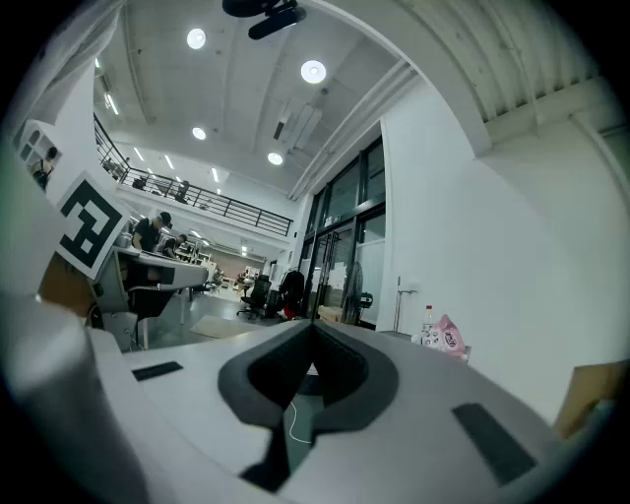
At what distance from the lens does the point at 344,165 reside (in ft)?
12.355

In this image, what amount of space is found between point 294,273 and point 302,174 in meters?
3.283

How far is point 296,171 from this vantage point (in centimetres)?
497.9

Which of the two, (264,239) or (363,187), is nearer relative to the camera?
(363,187)

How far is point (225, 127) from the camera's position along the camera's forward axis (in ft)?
11.491

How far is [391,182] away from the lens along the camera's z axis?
1.743 metres

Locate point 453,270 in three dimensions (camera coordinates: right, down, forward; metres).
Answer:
(1.070, 0.164, 0.910)

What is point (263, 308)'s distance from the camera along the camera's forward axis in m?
3.685

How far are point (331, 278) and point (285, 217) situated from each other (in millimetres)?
3563

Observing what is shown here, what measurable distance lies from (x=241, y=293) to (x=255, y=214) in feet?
9.377

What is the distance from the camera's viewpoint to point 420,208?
1296 mm

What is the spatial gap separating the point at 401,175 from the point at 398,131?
3.133 feet

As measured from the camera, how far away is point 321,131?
11.063 feet

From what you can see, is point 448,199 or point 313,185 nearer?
point 448,199

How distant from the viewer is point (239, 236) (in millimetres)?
4942

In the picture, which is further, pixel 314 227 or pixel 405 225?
pixel 314 227

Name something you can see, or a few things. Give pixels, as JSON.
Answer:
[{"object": "pink bag", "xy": [449, 338]}]

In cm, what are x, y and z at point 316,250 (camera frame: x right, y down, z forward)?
(0.7, 3.2, 387.5)
